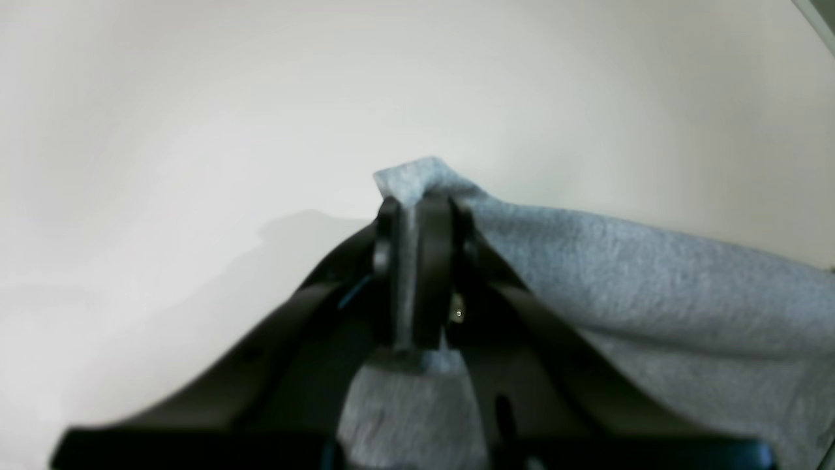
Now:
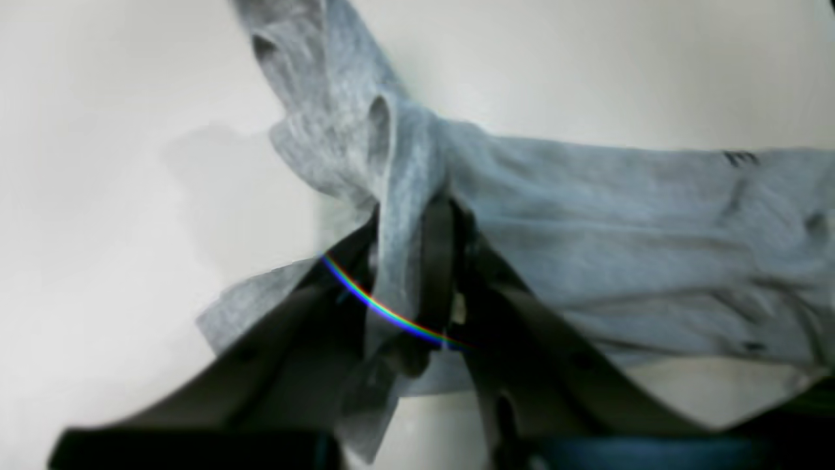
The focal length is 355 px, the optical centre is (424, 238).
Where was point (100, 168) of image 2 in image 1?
[127, 371]
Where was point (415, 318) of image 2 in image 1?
moved
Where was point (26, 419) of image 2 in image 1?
out of view
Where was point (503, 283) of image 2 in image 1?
on the gripper
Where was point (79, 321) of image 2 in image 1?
out of view
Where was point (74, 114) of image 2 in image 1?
[122, 305]
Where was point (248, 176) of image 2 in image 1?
hidden
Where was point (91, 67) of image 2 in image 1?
[161, 257]
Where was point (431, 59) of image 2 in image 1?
hidden
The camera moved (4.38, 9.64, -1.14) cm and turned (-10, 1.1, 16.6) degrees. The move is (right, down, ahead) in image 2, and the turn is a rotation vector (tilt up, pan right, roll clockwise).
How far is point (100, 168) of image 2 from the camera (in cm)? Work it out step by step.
In image 1: (127, 371)
Lens distortion: small
Without the rotation = (127, 371) rotated by (10, -1.1, -16.6) degrees = (175, 381)
Disparity in y = 381 − 168 = 213 px
Pixels from centre = 381 − 238 = 143 px
Depth = (focal length × move down − pixels from centre × move ahead) / disparity = (355 × 9.64 − 143 × (-1.14)) / 213 = (3422.2 − (-163.02)) / 213 = 3585.22 / 213 = 16.8 cm
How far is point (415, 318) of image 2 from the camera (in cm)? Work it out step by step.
In image 1: it moved, so can't triangulate
Depth ≈ 9.5 cm
